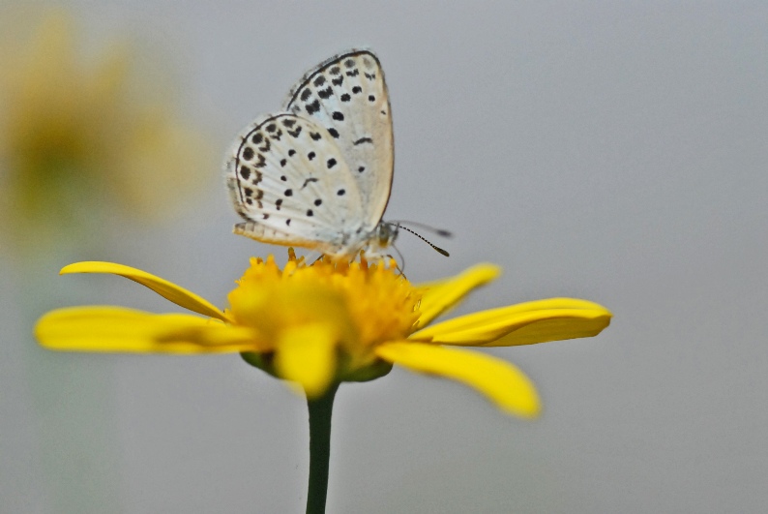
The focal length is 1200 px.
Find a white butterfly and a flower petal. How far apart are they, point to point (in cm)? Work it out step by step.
White butterfly: pixel (320, 164), depth ≈ 10.4 cm
Flower petal: pixel (137, 332), depth ≈ 8.5 cm
Gap in the image plane ≈ 1.8 cm
Depth gap = 10.4 - 8.5 = 1.9 cm
Straight-line distance = √(gap in the image plane² + depth gap²) = √(1.8² + 1.9²) = 2.6 cm
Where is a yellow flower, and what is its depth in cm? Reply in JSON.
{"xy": [333, 324], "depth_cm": 8.9}
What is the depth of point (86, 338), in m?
0.083
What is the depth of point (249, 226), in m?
0.102
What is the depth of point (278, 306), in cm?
8.9
